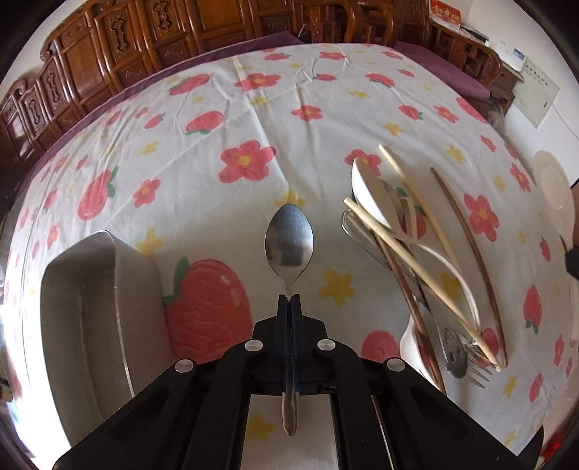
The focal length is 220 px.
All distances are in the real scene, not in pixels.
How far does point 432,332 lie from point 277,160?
0.188m

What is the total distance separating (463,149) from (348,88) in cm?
17.6

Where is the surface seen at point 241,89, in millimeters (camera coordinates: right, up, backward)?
(-69, 224, -255)

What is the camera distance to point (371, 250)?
5.62 inches

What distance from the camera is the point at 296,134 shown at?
206 mm

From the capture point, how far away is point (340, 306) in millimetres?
141

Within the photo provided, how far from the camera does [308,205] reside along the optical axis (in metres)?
0.172

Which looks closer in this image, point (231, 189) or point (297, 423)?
point (297, 423)

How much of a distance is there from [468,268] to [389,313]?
8.9 centimetres

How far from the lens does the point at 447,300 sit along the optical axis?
0.116 metres

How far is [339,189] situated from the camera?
17.7 cm

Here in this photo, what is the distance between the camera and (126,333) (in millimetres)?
90

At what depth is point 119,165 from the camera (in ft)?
0.709

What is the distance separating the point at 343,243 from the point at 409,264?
0.051 metres

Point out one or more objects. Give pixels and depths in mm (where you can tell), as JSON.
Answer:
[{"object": "large cream ladle", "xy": [373, 195], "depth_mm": 131}, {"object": "metal fork", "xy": [474, 365]}, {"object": "metal spoon", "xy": [289, 244], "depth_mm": 133}, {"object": "grey rectangular container", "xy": [98, 307]}]

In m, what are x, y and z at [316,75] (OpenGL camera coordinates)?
(0.042, 0.260, -0.264)

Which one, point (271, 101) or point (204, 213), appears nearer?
point (204, 213)

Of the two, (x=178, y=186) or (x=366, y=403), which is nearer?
(x=366, y=403)
